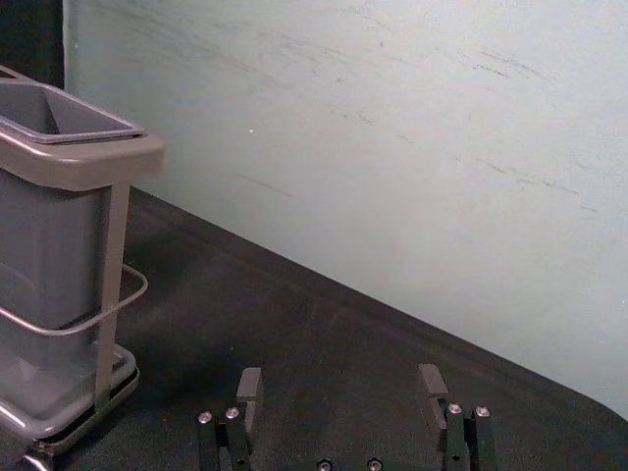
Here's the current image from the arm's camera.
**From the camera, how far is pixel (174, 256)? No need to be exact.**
38 centimeters

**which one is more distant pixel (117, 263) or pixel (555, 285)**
Pixel (555, 285)

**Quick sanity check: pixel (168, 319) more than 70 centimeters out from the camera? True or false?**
False

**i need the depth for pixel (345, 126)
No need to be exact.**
66 centimeters

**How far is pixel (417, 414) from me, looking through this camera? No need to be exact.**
30 centimeters

